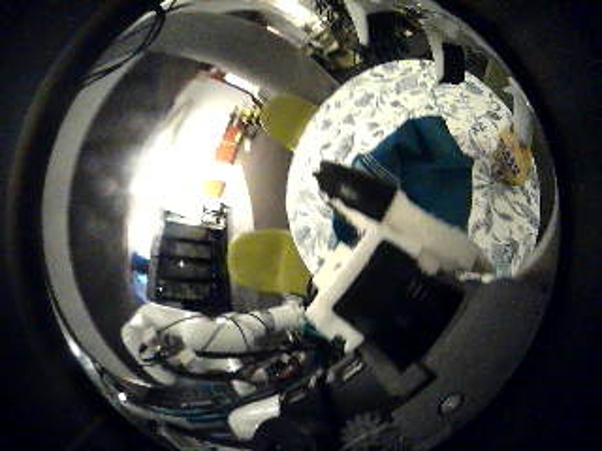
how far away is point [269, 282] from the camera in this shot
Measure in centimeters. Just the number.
104.8
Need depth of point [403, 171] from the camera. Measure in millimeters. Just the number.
240
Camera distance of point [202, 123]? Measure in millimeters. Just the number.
3136
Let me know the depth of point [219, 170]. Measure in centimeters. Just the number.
410.7
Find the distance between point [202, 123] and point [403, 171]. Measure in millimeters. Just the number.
5109
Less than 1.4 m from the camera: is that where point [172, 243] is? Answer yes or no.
No
